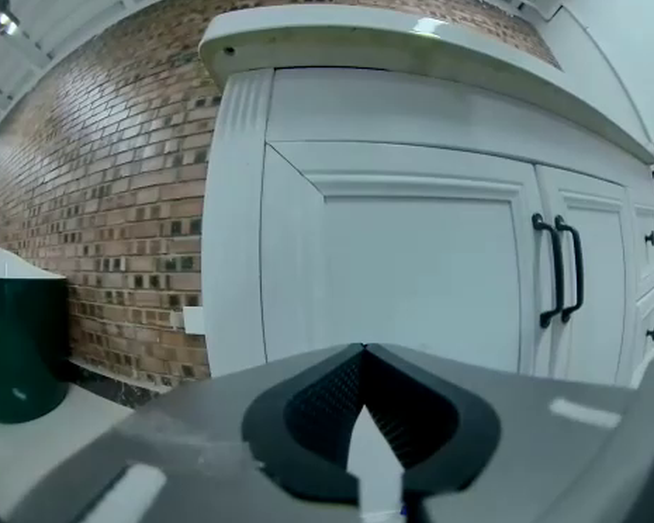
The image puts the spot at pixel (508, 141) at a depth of 155 millimeters.
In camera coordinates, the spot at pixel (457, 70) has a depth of 142 millimeters.
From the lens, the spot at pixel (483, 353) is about 160 millimeters away.
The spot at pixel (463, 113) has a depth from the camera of 156 millimeters.
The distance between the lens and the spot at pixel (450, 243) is 162 millimeters.
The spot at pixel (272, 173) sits 160 millimeters from the camera.
